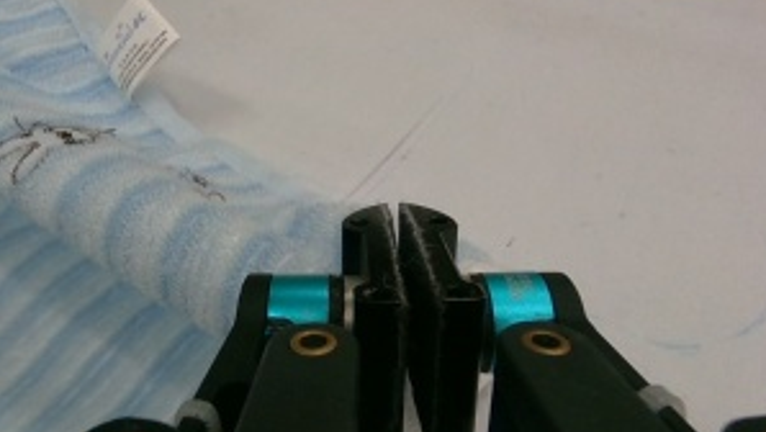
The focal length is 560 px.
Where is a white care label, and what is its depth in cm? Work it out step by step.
Pixel: (137, 39)
Endpoints: (108, 71), (158, 13)
Size in the image = sqrt((158 - 108)^2 + (71 - 13)^2) = 77 px
Real size ≈ 3.2 cm
Distance = focal length * real size / size in the image = 560 * 3.2 / 77 = 23.3 cm
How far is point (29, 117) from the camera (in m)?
0.189
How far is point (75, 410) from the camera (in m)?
0.171
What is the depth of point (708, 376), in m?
0.154
